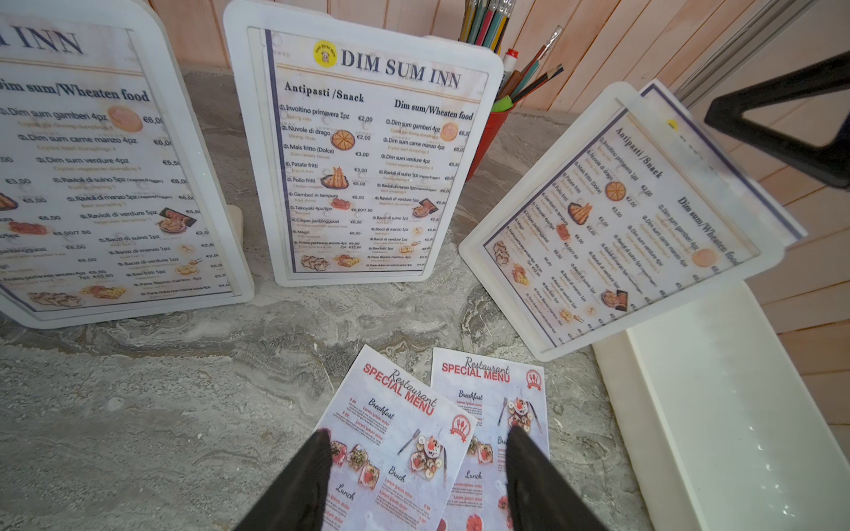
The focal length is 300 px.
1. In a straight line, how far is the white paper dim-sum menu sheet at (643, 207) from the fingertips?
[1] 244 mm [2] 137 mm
1
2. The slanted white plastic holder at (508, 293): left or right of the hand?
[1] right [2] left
1
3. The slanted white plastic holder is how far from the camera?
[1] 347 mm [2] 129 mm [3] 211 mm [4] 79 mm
1
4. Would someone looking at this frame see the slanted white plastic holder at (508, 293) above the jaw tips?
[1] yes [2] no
1
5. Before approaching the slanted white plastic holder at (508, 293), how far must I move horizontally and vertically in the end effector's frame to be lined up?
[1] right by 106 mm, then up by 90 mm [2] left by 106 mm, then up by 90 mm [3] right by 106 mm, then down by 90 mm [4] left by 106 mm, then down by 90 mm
3
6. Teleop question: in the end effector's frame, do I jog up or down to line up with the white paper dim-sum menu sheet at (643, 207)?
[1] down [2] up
2
